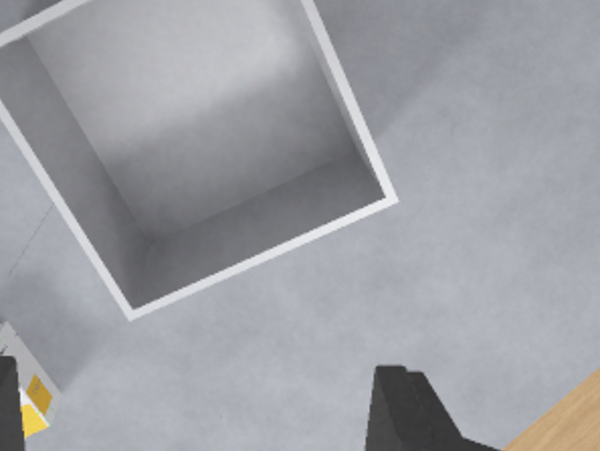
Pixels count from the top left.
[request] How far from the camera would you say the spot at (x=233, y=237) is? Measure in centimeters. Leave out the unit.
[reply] 39.4
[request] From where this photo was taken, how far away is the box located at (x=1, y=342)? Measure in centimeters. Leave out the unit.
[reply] 44.1
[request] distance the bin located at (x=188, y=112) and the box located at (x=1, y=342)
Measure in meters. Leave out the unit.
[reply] 0.200
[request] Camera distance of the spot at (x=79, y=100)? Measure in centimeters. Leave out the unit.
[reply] 40.3
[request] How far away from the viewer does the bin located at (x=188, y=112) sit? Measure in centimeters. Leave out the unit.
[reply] 41.3
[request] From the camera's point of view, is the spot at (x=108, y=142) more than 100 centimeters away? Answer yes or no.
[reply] no
